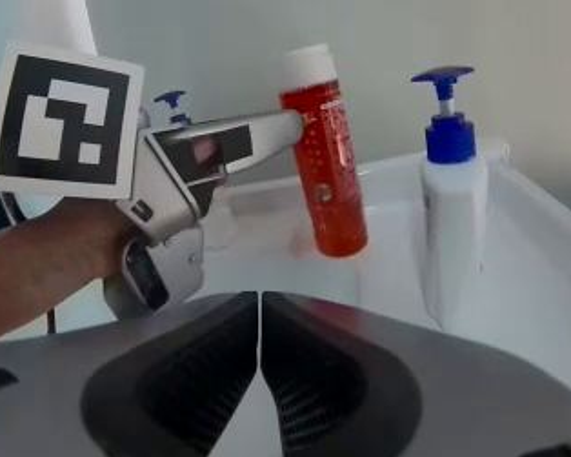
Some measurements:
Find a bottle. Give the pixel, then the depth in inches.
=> <322, 161>, 9.3 inches
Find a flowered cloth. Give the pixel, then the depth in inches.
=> The camera can't see the flowered cloth from here.
